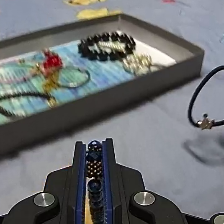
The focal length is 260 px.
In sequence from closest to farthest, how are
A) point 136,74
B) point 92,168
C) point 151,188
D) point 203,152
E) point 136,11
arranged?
point 92,168, point 151,188, point 203,152, point 136,74, point 136,11

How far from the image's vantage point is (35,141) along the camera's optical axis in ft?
0.746

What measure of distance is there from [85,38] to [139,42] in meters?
0.089

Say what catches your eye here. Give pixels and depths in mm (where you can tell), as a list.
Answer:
- grey tray [183,65]: 296 mm
- thin black band [16,103]
- red charm [52,62]: 343 mm
- black beaded bracelet [106,46]
- dark beaded bracelet [95,174]
- small star charm [205,123]

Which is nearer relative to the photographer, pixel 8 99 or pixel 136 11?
pixel 8 99

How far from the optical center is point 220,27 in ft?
1.588

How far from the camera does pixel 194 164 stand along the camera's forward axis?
21.1cm

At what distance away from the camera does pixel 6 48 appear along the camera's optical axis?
0.349 meters

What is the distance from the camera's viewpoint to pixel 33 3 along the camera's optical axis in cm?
61.7

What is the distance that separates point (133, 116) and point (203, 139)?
74 mm

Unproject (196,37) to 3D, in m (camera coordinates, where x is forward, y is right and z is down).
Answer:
(0.433, 0.154, -0.131)

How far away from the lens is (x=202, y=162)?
213 mm

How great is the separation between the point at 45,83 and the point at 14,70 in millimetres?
63

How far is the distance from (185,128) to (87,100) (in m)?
0.098

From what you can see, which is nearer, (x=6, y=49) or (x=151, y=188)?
(x=151, y=188)

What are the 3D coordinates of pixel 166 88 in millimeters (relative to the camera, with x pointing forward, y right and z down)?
(297, 63, -27)

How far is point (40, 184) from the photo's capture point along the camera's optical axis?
0.193m

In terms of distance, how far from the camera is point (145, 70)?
0.336 meters
